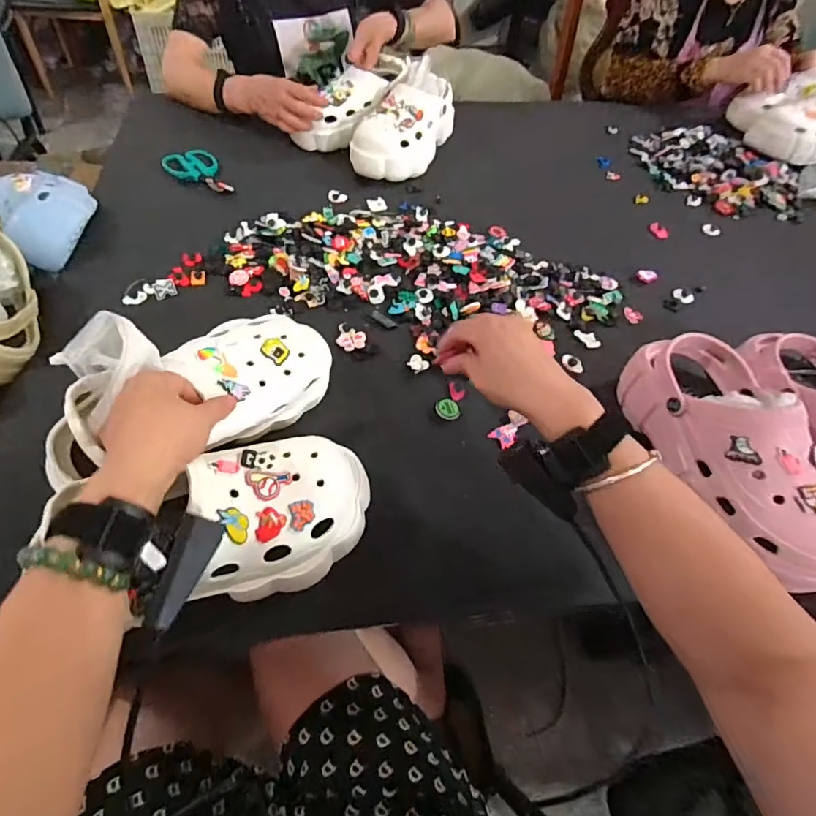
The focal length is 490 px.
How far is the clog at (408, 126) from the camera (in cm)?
85.4
